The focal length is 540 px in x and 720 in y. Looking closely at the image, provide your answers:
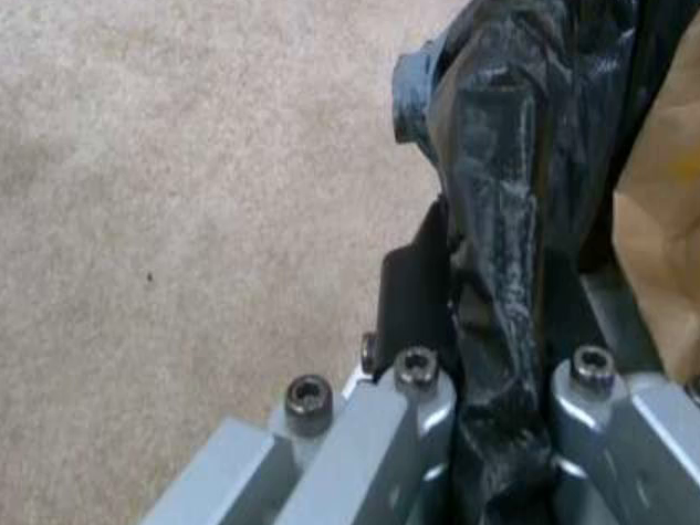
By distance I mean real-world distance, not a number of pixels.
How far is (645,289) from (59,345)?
456 mm

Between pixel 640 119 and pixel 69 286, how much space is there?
0.488 m

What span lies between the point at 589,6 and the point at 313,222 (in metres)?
0.489

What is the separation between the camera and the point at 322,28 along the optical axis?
78.3 centimetres

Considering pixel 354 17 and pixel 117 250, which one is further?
pixel 354 17

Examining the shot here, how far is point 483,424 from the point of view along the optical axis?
9.0cm

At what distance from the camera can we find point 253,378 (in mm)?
495

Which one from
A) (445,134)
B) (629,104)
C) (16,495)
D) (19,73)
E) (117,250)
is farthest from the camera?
(19,73)

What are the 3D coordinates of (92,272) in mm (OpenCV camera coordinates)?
(-229, 6, 518)

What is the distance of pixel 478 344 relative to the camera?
96 mm

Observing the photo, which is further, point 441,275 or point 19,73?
point 19,73

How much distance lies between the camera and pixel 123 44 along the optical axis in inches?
26.64

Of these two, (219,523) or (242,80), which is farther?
(242,80)

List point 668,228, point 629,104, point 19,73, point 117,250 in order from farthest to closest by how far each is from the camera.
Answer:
point 19,73
point 117,250
point 668,228
point 629,104

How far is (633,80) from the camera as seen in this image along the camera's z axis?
13.7cm

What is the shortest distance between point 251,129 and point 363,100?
0.159 metres

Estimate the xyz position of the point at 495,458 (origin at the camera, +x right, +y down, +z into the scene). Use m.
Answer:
(0.024, 0.024, 0.086)

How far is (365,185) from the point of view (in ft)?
2.109

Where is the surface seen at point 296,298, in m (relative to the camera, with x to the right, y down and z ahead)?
(-0.050, 0.027, 0.545)

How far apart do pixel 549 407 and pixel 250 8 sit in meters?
0.755

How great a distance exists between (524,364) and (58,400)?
0.452m

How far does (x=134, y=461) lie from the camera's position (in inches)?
17.46

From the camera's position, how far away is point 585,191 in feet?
0.467
